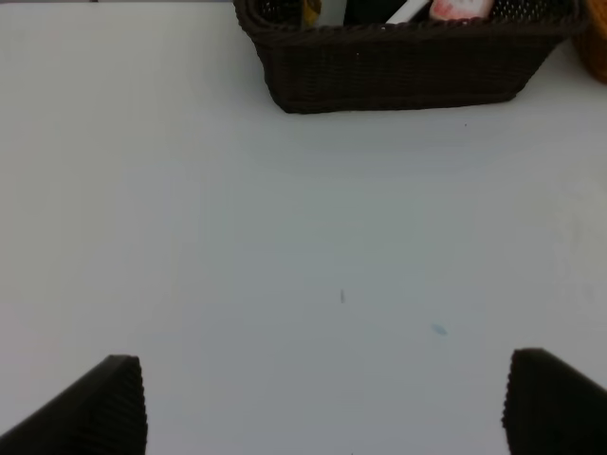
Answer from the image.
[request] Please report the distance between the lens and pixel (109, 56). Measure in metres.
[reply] 0.560 m
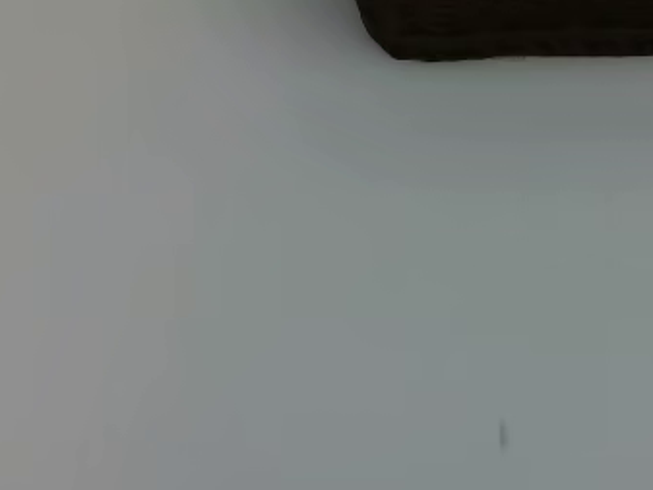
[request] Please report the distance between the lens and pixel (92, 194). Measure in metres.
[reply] 0.478 m
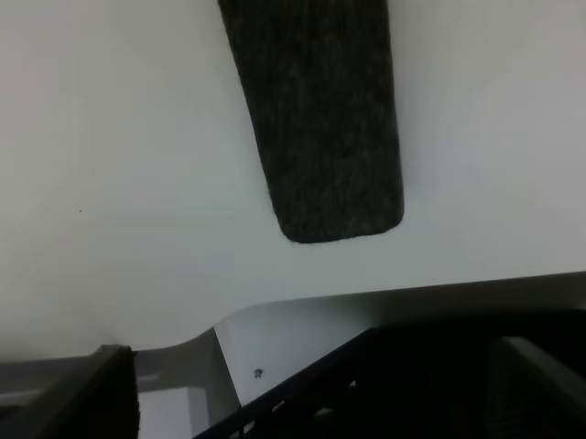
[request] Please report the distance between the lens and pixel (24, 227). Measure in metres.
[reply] 0.219 m
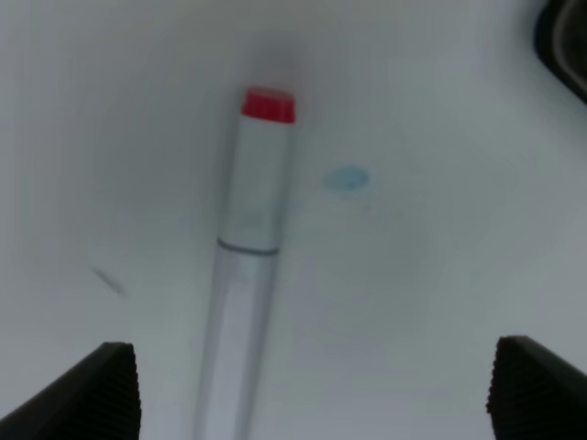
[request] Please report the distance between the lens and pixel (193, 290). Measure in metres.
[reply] 0.159 m
